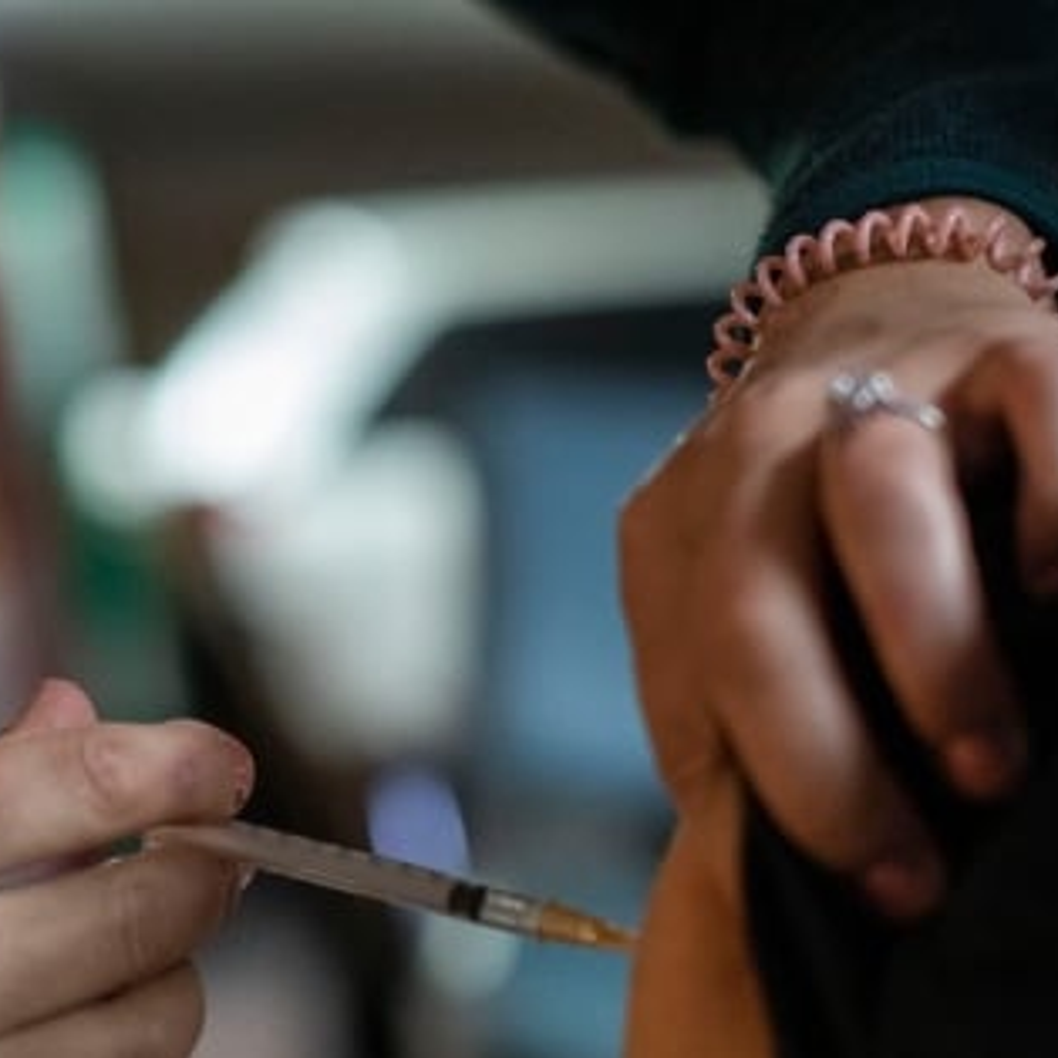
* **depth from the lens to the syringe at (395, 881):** 71.1 centimeters
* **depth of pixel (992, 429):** 60.1 centimeters
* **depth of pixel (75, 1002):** 66.0 centimeters
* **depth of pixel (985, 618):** 58.5 centimeters
